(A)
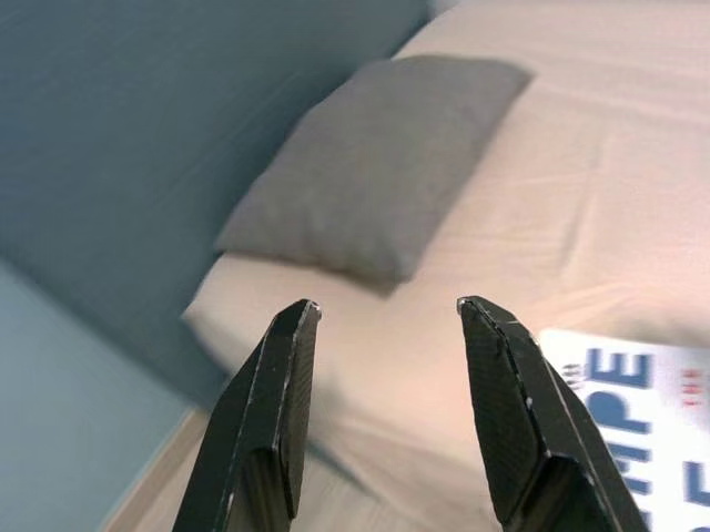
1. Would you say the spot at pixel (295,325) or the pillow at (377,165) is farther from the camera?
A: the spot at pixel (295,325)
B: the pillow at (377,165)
B
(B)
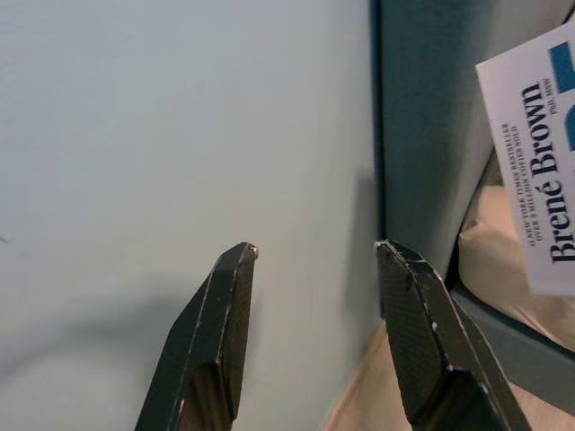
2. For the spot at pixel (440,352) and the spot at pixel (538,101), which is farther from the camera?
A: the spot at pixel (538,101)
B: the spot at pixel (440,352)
A
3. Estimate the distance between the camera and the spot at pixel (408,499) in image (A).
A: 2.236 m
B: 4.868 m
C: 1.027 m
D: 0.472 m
D
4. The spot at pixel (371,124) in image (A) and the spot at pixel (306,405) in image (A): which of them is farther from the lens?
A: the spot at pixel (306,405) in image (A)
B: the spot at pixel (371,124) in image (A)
B
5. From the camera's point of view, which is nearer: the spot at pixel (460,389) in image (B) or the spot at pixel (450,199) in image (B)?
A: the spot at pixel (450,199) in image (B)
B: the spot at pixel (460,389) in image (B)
B
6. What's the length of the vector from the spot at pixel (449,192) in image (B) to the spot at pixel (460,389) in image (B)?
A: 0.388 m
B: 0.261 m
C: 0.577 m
A
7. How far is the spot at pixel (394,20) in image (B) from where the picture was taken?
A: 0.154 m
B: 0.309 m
B
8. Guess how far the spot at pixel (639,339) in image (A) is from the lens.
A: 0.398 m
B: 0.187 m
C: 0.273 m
A
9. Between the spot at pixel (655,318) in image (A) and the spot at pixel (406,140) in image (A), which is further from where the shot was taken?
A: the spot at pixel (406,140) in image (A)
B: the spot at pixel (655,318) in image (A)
A
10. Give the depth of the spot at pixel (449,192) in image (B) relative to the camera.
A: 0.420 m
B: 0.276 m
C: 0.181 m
A
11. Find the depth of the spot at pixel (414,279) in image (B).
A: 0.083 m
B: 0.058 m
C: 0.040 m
A
